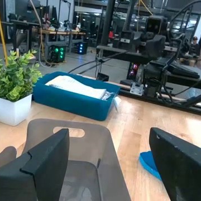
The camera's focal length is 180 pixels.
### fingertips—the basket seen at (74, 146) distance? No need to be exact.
About 24 cm from the basket seen at (74, 146).

